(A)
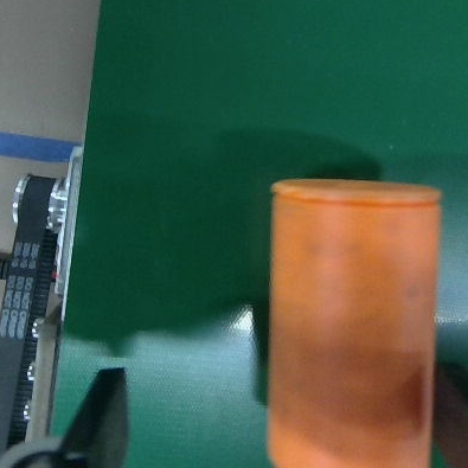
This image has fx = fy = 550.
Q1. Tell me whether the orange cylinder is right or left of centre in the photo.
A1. right

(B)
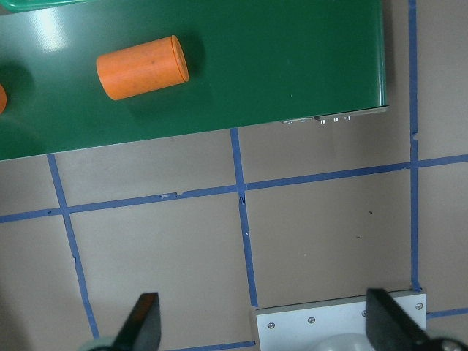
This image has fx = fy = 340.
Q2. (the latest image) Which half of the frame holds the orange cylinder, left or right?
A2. left

